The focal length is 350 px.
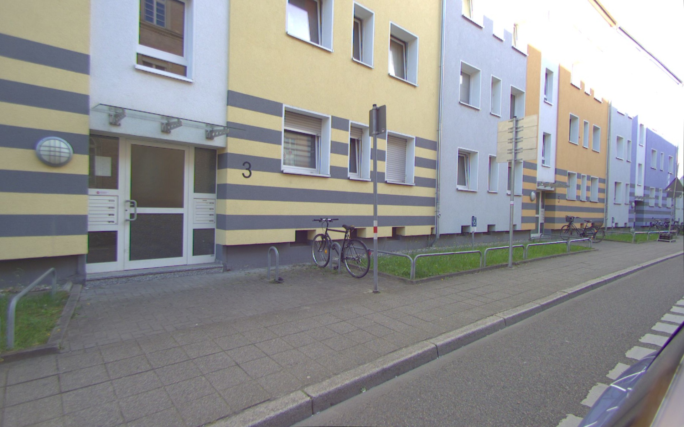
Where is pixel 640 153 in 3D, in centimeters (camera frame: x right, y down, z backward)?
(2033, -359, -2376)

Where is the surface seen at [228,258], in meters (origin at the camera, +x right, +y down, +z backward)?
(-2.07, 0.89, -6.70)

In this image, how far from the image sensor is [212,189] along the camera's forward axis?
6817 millimetres

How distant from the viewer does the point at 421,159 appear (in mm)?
10408

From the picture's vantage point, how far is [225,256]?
21.9 ft

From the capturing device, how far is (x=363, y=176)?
918 cm

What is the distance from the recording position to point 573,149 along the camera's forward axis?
1750cm

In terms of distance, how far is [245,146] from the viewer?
22.1ft

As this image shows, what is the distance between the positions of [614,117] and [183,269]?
24954mm

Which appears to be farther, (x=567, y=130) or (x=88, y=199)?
(x=567, y=130)

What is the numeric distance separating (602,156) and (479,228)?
1317 centimetres

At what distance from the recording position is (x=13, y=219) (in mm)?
4605

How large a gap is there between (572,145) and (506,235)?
7.18 metres

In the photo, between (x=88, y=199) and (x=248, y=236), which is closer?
(x=88, y=199)

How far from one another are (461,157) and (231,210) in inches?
365

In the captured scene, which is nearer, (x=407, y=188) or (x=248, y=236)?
(x=248, y=236)

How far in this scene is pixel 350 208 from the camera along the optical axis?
8.63m

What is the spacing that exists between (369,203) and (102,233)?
573 cm

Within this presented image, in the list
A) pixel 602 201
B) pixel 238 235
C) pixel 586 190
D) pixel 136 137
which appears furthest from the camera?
pixel 602 201

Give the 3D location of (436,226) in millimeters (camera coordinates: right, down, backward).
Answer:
(3081, 526, -10986)

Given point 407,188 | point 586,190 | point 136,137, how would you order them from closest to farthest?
1. point 136,137
2. point 407,188
3. point 586,190

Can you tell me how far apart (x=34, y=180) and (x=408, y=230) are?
8174 millimetres

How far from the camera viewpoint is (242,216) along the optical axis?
6716 mm
